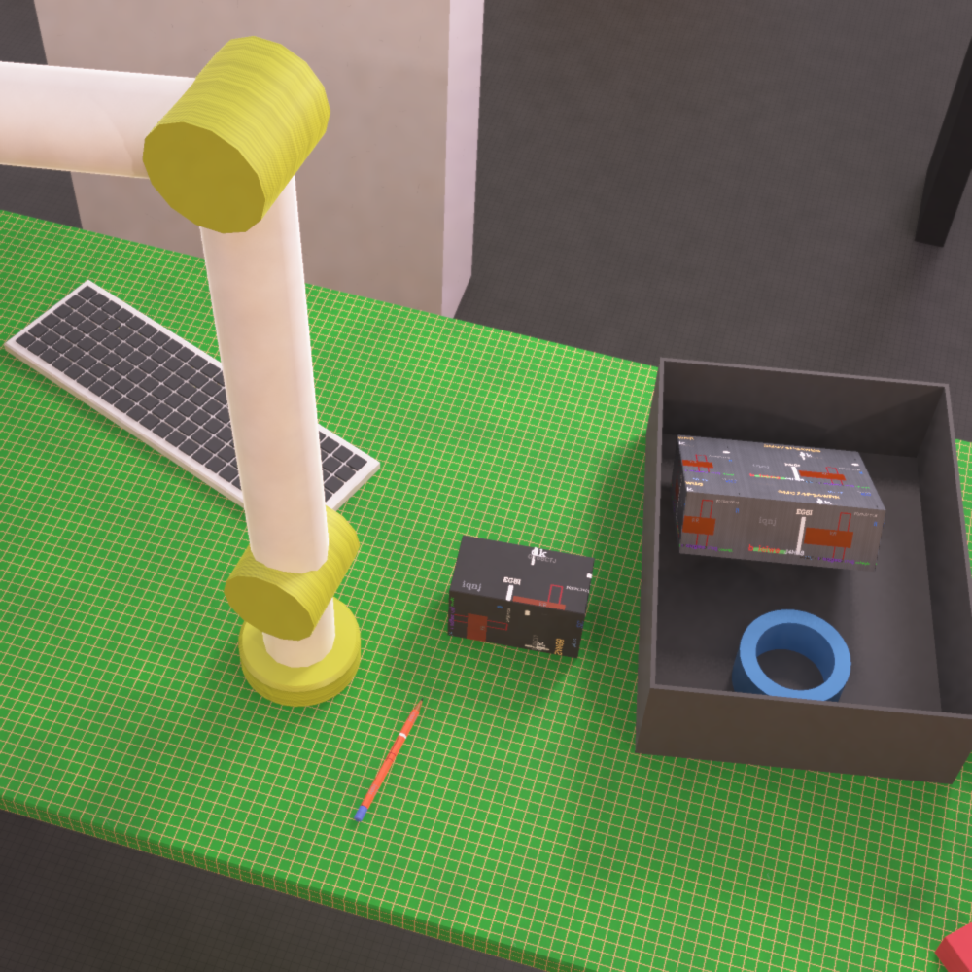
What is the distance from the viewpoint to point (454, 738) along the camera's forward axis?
1.523 metres

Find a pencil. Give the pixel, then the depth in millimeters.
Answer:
(388, 763), 1496 millimeters

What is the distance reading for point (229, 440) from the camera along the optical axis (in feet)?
5.631

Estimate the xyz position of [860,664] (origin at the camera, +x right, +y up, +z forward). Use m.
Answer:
(0.371, -0.176, 1.589)

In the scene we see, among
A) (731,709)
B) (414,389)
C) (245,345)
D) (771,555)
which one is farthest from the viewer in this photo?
(414,389)

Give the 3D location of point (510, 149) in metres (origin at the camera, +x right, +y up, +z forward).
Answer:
(0.052, 0.711, 3.392)

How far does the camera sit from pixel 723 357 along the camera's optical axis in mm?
3049

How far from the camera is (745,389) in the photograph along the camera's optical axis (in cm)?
169.3

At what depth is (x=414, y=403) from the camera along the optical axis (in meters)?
1.778

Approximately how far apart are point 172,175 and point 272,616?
502 millimetres

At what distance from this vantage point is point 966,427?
116.74 inches

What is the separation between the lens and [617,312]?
10.203 ft

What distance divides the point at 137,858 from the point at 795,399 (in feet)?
4.132

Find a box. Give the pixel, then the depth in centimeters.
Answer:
(775, 503), 153.6 centimeters

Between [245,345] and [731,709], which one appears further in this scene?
[731,709]

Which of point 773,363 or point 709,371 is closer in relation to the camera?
point 709,371

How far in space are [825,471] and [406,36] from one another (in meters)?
1.209

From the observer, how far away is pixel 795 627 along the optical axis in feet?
5.132

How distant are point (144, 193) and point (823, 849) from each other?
194.7cm
